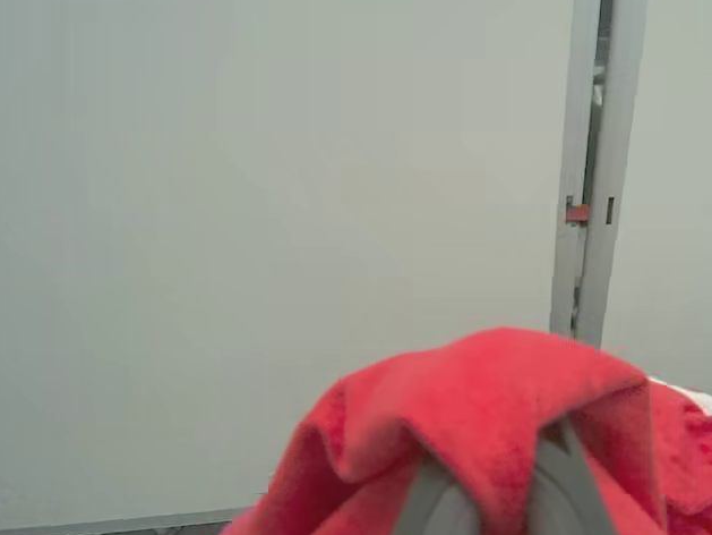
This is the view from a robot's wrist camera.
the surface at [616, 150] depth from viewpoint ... 63.0 cm
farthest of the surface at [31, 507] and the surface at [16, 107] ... The surface at [31, 507]
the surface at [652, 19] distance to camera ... 58.7 cm
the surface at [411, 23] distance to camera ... 60.4 cm
